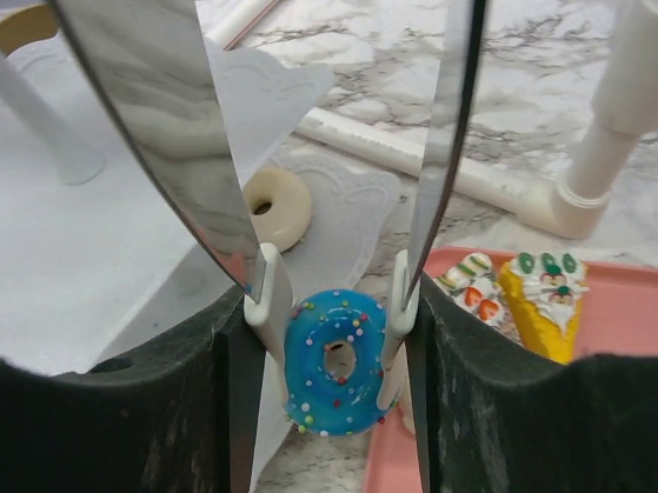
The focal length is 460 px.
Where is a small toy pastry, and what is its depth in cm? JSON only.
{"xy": [543, 286], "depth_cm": 25.9}
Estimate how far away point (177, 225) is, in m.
0.188
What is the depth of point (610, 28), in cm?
42.6
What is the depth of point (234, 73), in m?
0.248
